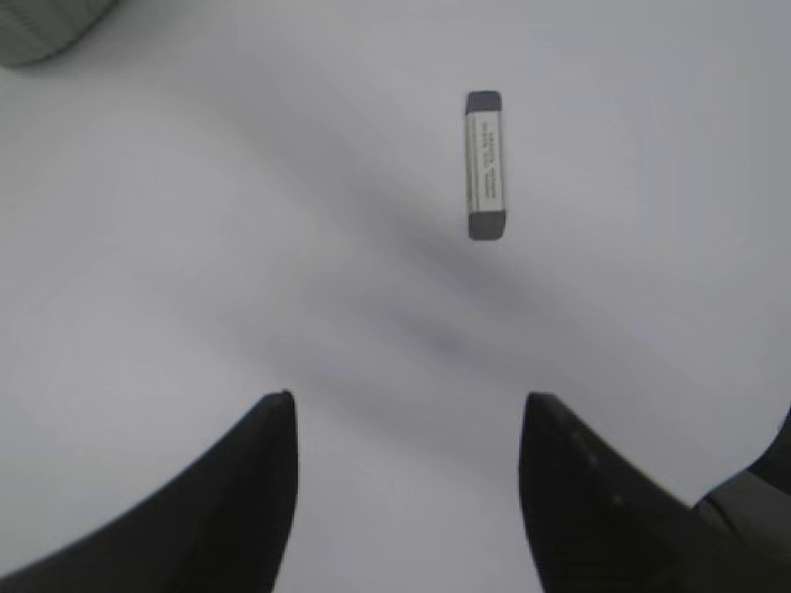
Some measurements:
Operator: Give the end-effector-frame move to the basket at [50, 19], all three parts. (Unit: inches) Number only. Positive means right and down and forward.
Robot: -5.2, -3.3, 5.8
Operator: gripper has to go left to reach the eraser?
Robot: no
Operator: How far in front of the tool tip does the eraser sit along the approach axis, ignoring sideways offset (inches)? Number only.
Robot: 6.8
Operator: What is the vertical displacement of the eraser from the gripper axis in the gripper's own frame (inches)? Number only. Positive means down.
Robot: -0.9
